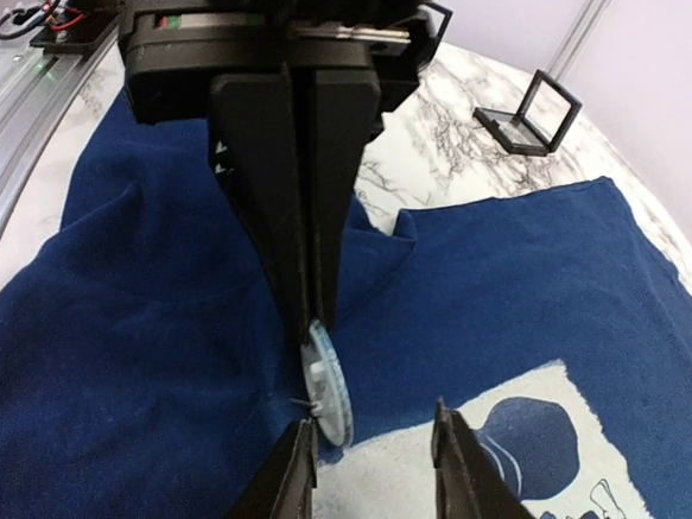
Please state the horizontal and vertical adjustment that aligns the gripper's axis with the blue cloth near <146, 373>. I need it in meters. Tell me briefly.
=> Move the gripper 0.083m left and 0.021m down.
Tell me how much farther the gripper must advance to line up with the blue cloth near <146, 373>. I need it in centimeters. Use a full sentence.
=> The along-axis distance from the fingertips to the blue cloth near <146, 373> works out to 3.8cm.
